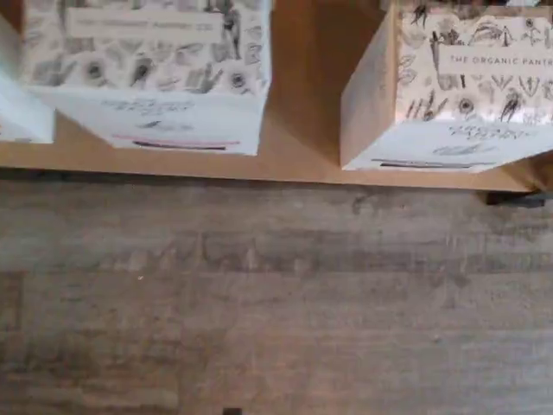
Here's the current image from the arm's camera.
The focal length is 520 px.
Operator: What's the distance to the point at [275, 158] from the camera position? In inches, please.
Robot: 17.5 inches
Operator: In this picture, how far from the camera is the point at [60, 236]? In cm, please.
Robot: 49.5 centimeters
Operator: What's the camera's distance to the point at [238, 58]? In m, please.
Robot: 0.260 meters
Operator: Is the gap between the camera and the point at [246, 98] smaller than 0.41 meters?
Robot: yes
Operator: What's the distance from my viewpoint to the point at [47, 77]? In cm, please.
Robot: 25.9 centimeters
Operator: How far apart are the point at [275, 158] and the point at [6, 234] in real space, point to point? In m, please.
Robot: 0.265 meters
